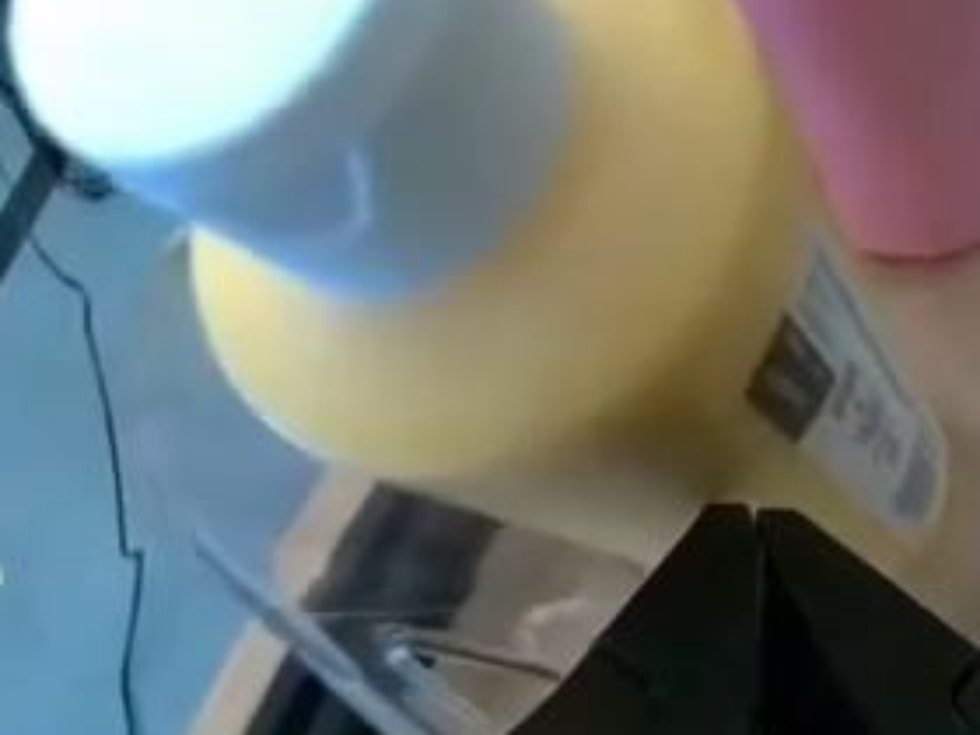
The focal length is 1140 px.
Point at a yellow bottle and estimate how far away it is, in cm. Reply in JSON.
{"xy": [421, 78], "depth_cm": 6.2}
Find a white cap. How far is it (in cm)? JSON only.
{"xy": [288, 43], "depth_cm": 5.8}
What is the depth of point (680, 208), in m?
0.079
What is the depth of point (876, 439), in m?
0.134
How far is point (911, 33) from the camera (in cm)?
14.4
